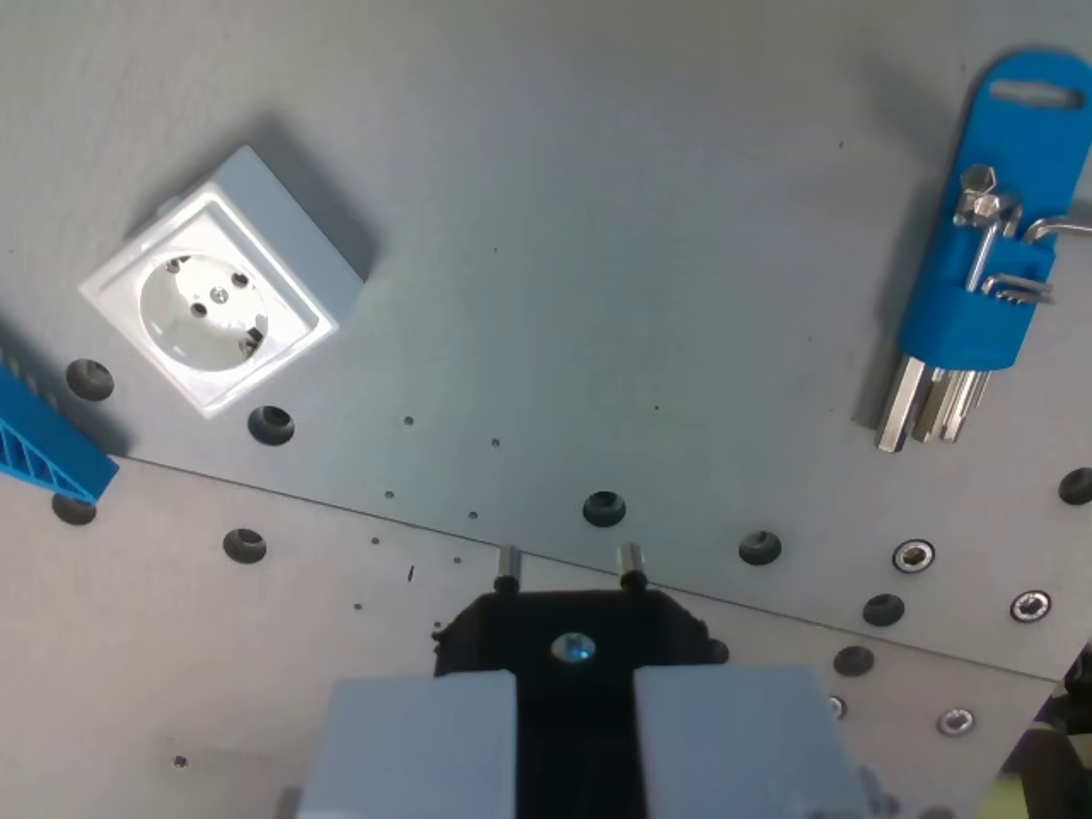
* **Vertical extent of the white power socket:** 2.0 in
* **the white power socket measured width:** 2.8 in
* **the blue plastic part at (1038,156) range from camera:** 14.3 in
